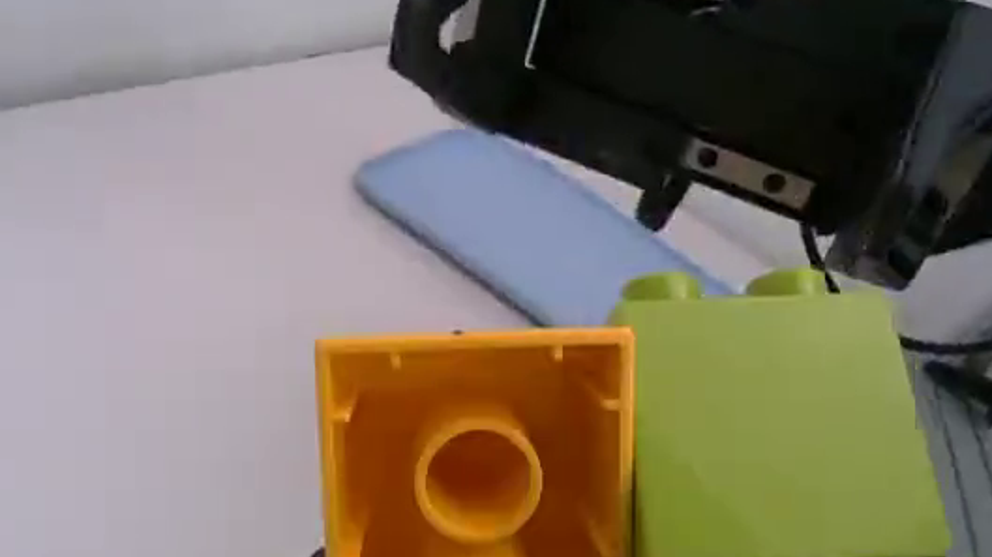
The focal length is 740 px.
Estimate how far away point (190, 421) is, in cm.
36.4
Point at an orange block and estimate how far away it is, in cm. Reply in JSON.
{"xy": [479, 449], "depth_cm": 8.3}
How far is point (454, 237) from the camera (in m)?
0.60
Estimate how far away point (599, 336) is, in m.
0.07
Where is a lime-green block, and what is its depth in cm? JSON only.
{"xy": [779, 439], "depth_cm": 7.8}
